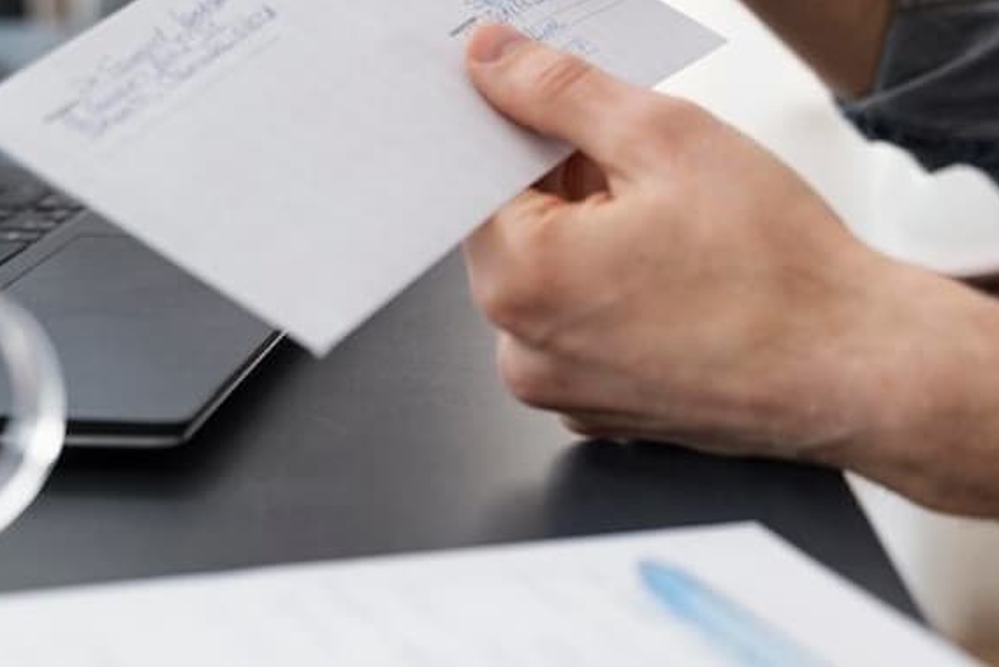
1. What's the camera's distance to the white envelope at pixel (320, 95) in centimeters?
79.1cm
